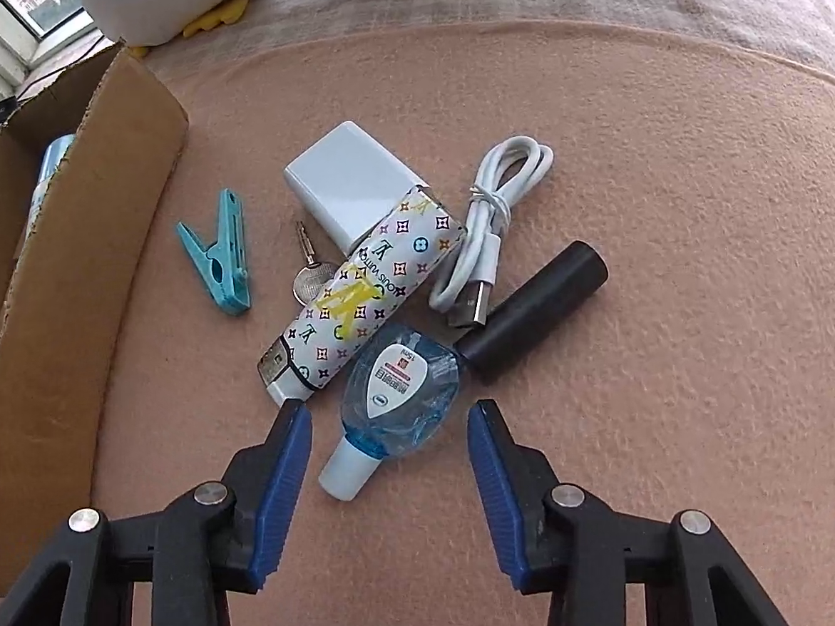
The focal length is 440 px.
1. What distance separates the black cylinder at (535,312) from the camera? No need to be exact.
12 cm, roughly.
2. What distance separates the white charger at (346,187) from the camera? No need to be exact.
14 cm, roughly.
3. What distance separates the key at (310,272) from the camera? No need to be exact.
16 cm, roughly.
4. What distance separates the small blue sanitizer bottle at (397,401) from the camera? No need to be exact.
12 cm, roughly.
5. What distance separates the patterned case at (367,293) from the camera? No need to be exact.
13 cm, roughly.
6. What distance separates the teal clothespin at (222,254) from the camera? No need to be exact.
16 cm, roughly.
